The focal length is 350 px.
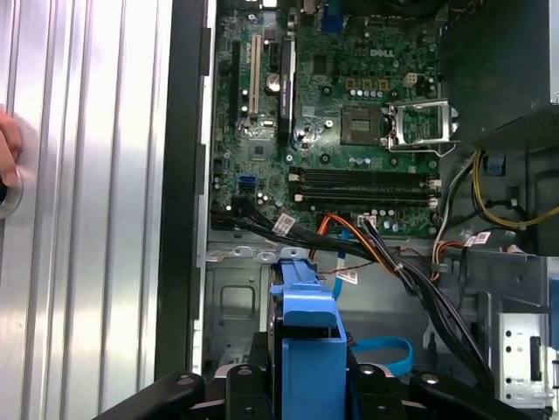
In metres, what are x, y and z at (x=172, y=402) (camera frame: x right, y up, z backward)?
(-0.029, -0.053, -0.097)

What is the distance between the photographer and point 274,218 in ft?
1.203

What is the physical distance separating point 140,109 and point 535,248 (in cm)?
45.7

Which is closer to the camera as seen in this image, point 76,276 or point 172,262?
point 172,262

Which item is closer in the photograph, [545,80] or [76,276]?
[545,80]

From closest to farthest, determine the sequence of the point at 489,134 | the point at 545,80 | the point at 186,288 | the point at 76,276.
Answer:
the point at 186,288, the point at 545,80, the point at 489,134, the point at 76,276

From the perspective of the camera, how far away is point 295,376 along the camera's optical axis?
11.5 cm

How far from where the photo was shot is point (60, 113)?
38.5cm

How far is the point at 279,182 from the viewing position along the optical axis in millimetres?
369

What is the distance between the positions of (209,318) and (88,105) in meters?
0.272

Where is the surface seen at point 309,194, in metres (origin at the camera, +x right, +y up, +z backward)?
(0.033, 0.020, -0.354)

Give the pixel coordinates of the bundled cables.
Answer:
[384, 254]

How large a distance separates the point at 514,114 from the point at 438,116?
108mm

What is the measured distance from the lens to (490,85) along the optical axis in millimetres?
303

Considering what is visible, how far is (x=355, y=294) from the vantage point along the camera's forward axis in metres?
0.384

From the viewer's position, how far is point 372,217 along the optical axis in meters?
0.349

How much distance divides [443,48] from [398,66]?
56 mm

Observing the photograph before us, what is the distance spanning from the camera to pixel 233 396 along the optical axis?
0.099m
